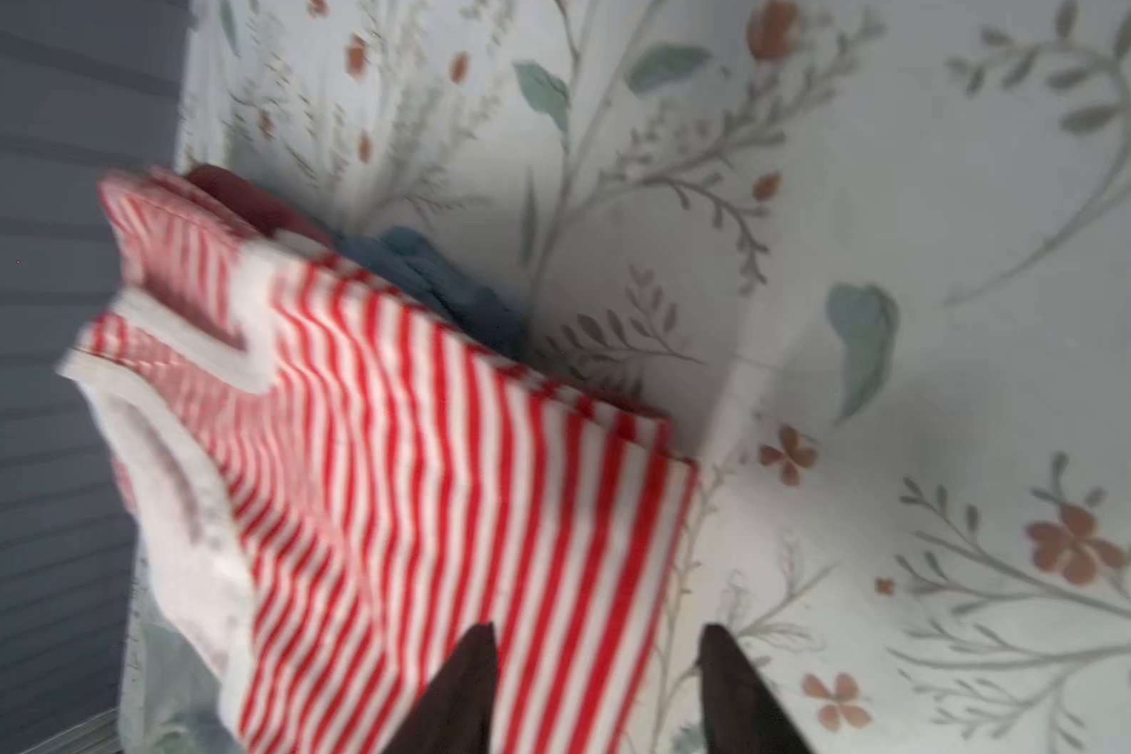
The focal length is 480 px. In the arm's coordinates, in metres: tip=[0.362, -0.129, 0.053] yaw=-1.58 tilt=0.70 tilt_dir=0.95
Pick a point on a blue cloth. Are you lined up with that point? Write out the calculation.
Blue cloth: at (482, 314)
Spot straight below the gripper: (695, 569)
Gap right in the picture ≈ -0.072 m
Gap up in the picture ≈ 0.064 m
Picture right, in the arm's axes = (cos(yaw), sin(yaw)) = (cos(-1.58), sin(-1.58)) = (-0.009, -1.000)
Picture up, in the arm's axes = (-sin(yaw), cos(yaw)) = (1.000, -0.009)
Move = gap right · picture right + gap up · picture up = -0.072 · (-0.009, -1.000) + 0.064 · (1.000, -0.009) = (0.065, 0.071) m
Target = tip + move = (0.362, -0.129) + (0.065, 0.071) = (0.427, -0.058) m
Length of the move = √(0.065² + 0.071²) = 0.096 m
Lined up (within 0.02 m)? 0.096 ≥ 0.02, so no
